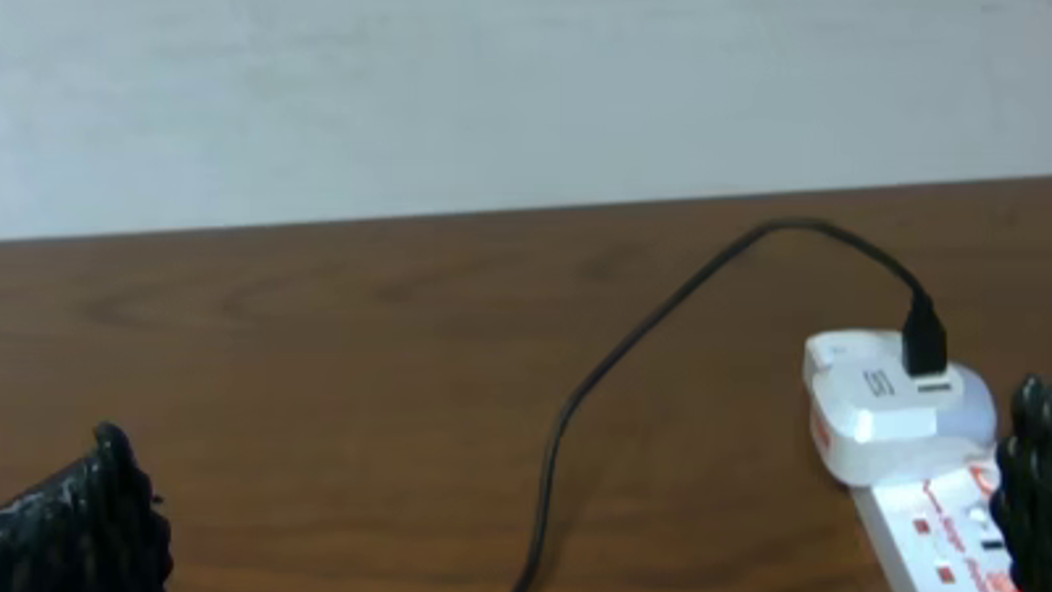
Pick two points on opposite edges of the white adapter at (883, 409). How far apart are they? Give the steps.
True size ≈ 7.0 cm
Edge pixels: (811, 409), (992, 409)
Size in pixels = 992 - 811 = 181 px
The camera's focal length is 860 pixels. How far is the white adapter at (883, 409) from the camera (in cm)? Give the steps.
Distance from the camera = focal length * true size / size in pixels = 860 * 7.0 / 181 = 33.3 cm
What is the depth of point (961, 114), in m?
0.609
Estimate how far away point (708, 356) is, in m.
0.470
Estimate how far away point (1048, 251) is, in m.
0.543
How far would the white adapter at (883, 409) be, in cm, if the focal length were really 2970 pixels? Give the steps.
Distance from the camera = focal length * true size / size in pixels = 2970 * 7.0 / 181 = 114.9 cm
